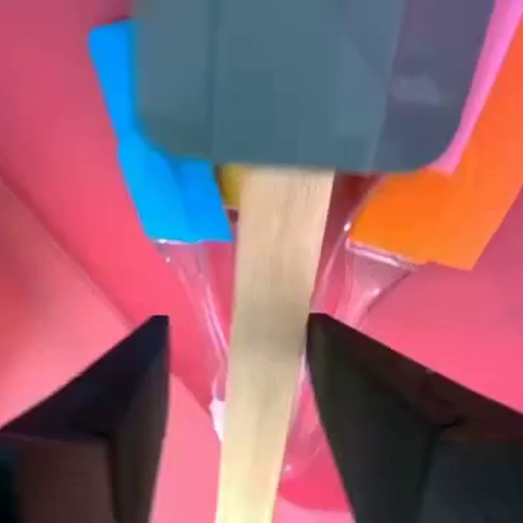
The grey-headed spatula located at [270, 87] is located 0.055 meters from the end effector's fingertips.
